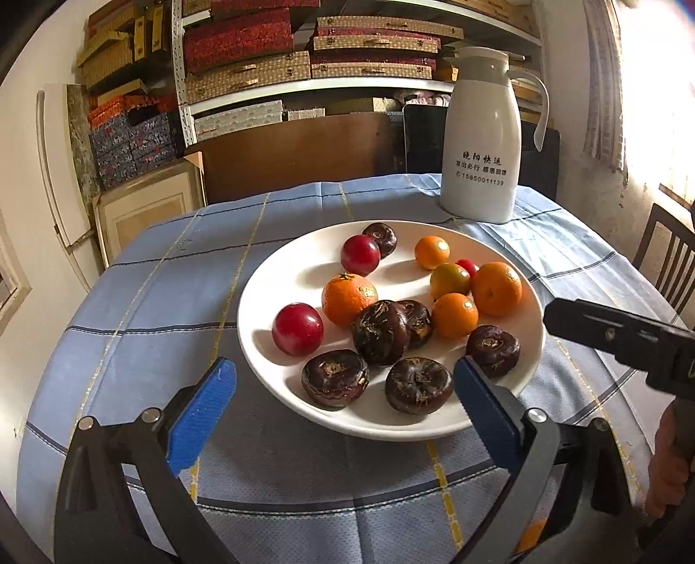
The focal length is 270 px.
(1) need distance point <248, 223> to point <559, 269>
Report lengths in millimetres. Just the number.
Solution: 491
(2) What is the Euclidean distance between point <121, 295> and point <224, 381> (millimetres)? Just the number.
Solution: 335
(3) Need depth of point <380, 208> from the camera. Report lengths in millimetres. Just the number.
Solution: 445
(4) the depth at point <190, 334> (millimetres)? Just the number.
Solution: 232
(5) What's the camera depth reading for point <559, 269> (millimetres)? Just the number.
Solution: 274
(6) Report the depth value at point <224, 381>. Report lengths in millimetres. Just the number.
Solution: 97
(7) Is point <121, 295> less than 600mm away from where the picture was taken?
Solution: yes
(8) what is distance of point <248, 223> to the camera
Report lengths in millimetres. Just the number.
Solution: 435
